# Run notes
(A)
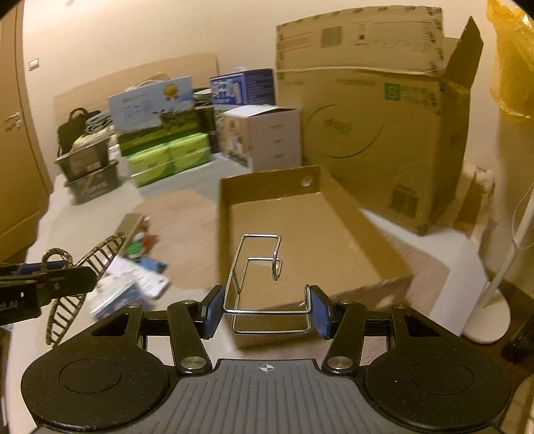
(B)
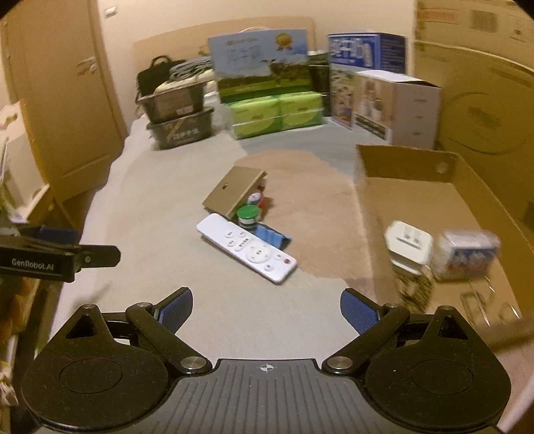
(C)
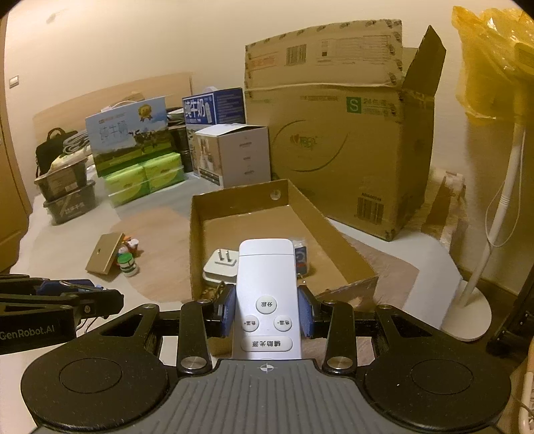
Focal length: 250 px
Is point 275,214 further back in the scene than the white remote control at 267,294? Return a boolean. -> True
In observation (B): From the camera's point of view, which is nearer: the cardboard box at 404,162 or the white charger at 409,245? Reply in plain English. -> That would be the white charger.
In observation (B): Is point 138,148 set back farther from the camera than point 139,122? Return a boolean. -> False
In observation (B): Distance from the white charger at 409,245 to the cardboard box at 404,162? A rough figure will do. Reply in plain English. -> Close to 21 centimetres.
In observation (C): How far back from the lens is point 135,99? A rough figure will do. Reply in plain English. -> Point 135,99 sits about 137 centimetres away.
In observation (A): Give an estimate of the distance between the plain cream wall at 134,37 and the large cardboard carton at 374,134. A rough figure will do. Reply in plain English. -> Around 192 centimetres, point to point.
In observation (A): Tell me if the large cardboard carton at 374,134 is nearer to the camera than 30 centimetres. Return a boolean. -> False
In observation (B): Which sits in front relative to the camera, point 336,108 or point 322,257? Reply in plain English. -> Point 322,257 is closest.
